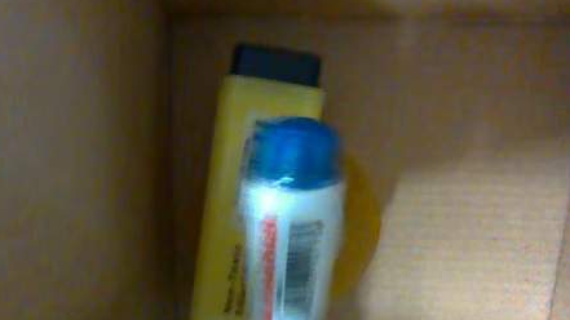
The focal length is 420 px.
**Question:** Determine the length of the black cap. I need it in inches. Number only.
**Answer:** 0.8

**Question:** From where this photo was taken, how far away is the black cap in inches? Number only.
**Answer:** 4.0

